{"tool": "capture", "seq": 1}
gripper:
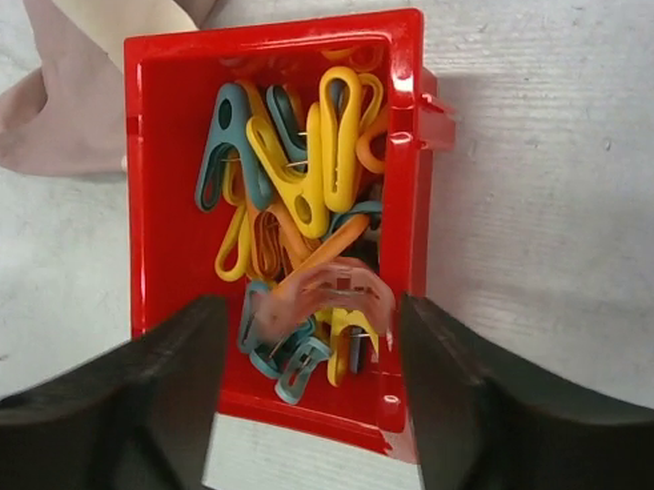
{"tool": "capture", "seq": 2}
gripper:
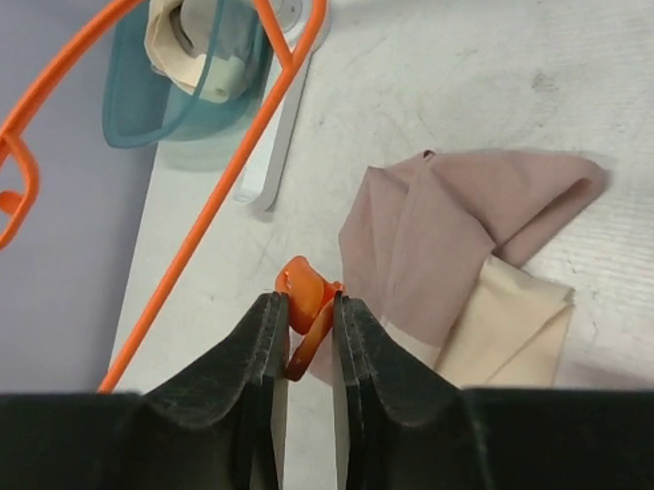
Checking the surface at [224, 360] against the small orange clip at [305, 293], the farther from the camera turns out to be the small orange clip at [305, 293].
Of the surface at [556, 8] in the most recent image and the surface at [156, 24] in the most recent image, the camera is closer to the surface at [556, 8] in the most recent image.
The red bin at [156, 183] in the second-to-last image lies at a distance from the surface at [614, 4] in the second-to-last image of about 7.8 inches.
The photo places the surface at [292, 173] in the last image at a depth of 18.9 inches.
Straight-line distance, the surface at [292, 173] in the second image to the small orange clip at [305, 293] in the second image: 13.5 inches.
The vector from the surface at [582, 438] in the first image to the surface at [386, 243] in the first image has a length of 5.1 inches.
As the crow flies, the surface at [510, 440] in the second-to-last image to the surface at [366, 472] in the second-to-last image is 9.1 inches.
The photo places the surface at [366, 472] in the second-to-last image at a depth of 10.9 inches.
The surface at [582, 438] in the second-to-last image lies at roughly 1.9 inches from the camera.
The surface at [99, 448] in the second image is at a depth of 1.2 inches.
